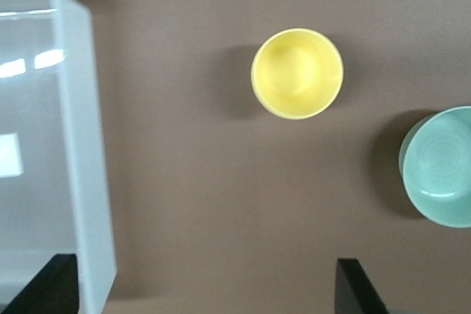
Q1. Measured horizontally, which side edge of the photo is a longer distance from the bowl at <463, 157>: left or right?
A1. left

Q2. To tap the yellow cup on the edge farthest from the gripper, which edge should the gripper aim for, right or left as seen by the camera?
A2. right

